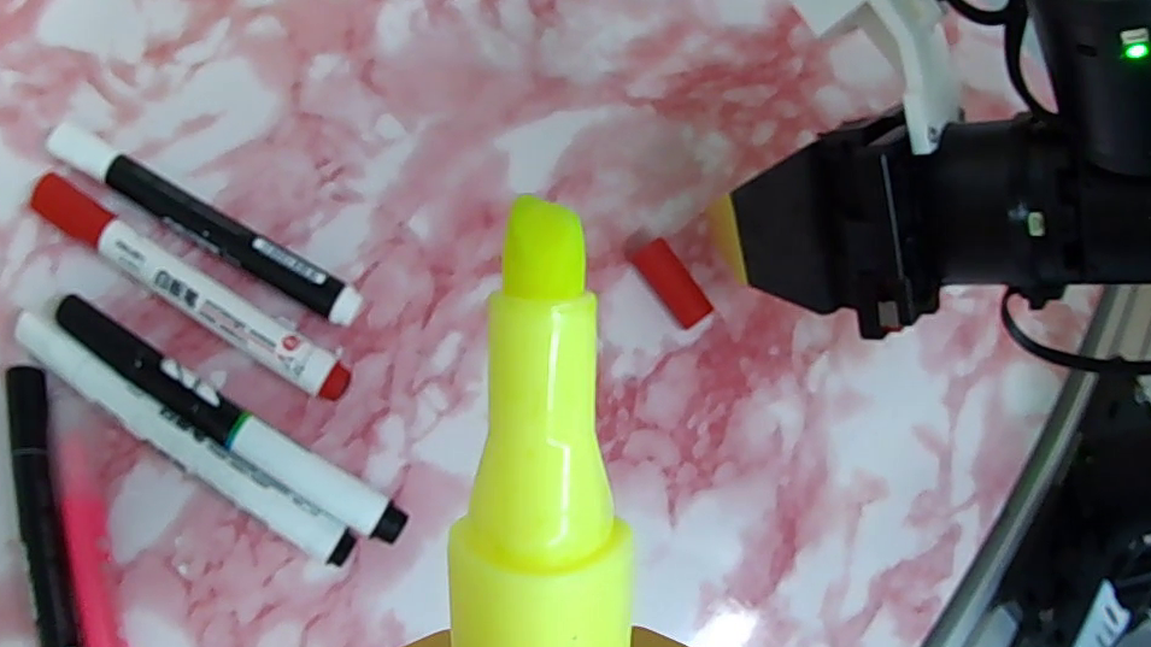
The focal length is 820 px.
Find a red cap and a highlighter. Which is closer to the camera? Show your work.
Red cap: pixel (653, 262), depth ≈ 33.1 cm
Highlighter: pixel (541, 557), depth ≈ 5.8 cm
Comparison: 5.8 < 33.1
Closer: highlighter
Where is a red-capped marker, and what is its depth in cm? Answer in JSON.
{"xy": [274, 342], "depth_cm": 26.9}
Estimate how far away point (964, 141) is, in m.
0.23
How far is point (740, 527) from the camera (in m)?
0.31
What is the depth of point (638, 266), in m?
0.34
